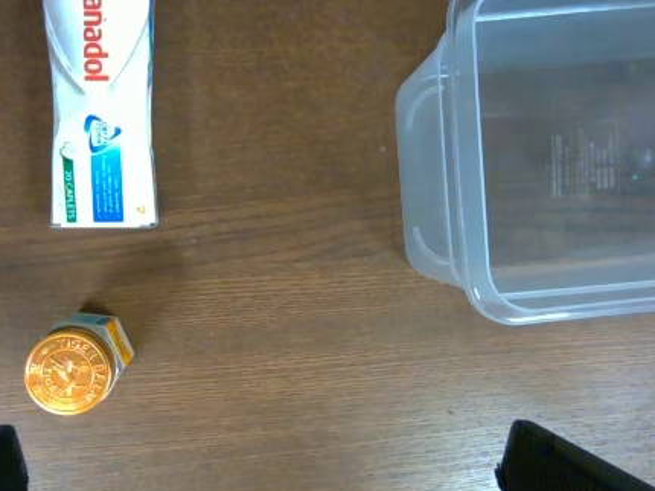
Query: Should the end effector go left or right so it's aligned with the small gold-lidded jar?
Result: Left
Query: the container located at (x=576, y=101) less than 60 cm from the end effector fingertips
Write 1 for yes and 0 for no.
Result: 1
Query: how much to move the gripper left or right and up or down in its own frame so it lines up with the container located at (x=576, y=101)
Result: Right 17.9 cm, then up 3.8 cm
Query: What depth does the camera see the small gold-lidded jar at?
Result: 22.1 cm
